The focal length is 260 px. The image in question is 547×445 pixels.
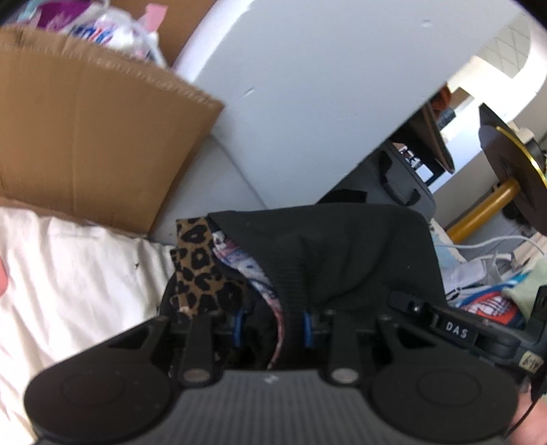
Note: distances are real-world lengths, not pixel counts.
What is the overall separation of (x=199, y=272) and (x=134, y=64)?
0.198 metres

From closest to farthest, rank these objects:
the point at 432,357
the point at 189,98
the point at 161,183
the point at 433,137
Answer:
1. the point at 432,357
2. the point at 189,98
3. the point at 161,183
4. the point at 433,137

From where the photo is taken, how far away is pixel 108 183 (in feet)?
0.652

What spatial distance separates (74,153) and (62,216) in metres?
0.089

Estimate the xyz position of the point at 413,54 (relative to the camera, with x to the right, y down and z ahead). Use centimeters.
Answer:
(14.0, -19.0, 17.2)

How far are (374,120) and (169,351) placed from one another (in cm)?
27.5

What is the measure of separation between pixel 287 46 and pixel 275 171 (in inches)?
5.35

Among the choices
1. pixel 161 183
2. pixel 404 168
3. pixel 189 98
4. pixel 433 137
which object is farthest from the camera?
pixel 404 168

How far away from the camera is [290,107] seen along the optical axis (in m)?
0.212

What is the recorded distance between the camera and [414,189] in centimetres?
55.2

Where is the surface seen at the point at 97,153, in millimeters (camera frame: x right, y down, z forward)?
(-153, -78, 172)

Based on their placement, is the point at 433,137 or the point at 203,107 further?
the point at 433,137

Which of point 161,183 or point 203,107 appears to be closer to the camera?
point 203,107

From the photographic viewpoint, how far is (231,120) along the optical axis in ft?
0.692

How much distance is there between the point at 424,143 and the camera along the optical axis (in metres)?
0.514

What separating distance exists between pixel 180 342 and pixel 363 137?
263mm

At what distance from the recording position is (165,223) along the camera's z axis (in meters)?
0.281

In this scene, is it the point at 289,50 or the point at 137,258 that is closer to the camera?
the point at 289,50

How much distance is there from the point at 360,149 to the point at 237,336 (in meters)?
0.249

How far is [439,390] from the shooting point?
0.048m

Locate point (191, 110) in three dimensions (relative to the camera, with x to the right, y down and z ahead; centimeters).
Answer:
(-6.0, -9.9, 16.2)

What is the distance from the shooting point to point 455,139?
50.65 inches

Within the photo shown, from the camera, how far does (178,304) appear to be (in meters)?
0.207
